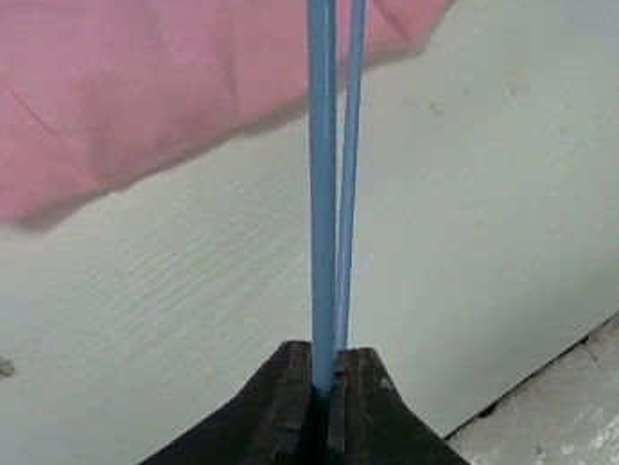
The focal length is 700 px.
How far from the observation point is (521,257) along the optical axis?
0.300 meters

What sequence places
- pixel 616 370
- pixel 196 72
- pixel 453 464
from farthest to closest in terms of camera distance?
pixel 616 370
pixel 196 72
pixel 453 464

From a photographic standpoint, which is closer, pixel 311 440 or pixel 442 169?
pixel 311 440

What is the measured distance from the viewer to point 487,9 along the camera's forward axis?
11.60 inches

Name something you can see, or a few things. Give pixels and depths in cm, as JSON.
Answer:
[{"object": "soft pink t-shirt", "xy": [54, 17], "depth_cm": 26.6}, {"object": "table", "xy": [592, 196], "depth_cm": 29.9}]

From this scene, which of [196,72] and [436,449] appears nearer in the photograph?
[436,449]

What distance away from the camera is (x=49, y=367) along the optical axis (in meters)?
0.302

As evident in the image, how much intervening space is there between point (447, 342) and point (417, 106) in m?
0.102

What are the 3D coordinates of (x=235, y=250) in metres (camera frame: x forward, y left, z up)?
(0.300, 0.031, -0.008)

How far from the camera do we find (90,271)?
30.0cm

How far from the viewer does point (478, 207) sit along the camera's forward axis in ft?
0.981

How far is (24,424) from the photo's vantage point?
0.303m

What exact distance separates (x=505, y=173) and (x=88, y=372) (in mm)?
197

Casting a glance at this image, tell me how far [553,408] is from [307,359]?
0.706ft

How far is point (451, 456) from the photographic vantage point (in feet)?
0.269

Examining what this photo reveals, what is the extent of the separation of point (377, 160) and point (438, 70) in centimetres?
4.5

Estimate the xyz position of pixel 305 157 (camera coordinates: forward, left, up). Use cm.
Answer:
(29.7, 0.1, 3.1)

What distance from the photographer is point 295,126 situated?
0.974ft
